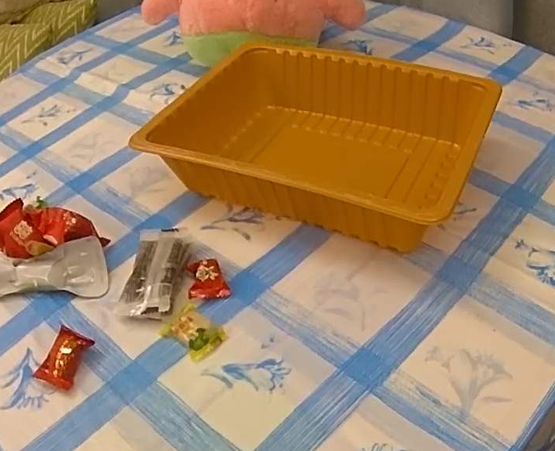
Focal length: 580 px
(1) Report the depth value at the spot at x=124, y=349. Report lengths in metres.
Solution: 0.411
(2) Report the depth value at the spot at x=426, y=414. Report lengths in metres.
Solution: 0.348
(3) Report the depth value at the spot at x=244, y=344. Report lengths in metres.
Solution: 0.404
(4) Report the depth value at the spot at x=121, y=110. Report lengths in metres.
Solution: 0.675
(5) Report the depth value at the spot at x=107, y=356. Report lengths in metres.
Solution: 0.407
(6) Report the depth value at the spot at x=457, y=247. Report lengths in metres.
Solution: 0.453
